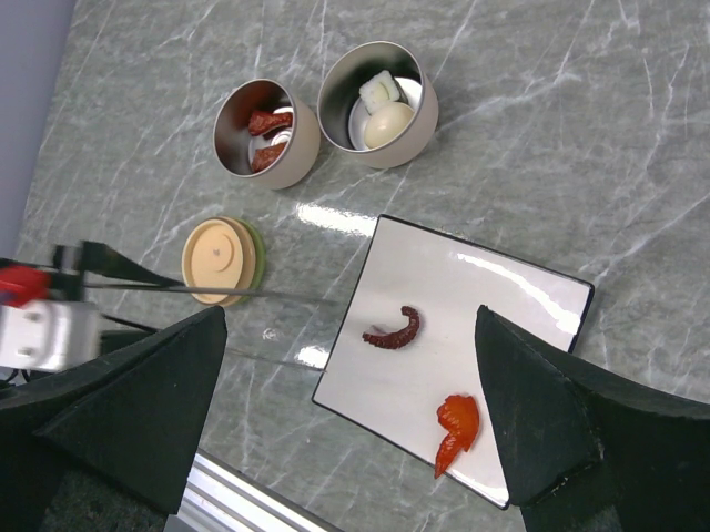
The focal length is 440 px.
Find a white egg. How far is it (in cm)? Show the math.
Position in the image: (388, 122)
Edges: (366, 144), (405, 104)
Apparent size = √((405 - 366)² + (144 - 104)²) = 56 px
Physical size ≈ 5.6 cm
Depth = focal length · physical size / apparent size = 440 · 5.6 / 56 = 44.0 cm
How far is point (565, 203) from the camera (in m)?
0.41
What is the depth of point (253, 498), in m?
0.52
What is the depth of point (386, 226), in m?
0.45
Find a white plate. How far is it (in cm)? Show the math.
Position in the image: (391, 392)
Edges: (410, 452), (488, 249)
Apparent size = √((488 - 410)² + (452 - 249)²) = 217 px
Physical size ≈ 21.1 cm
Depth = focal length · physical size / apparent size = 440 · 21.1 / 217 = 42.8 cm
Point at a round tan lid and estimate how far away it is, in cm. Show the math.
Position in the image: (213, 254)
Edges: (213, 218), (213, 286)
Apparent size = 286 - 218 = 68 px
Physical size ≈ 8.5 cm
Depth = focal length · physical size / apparent size = 440 · 8.5 / 68 = 55.0 cm
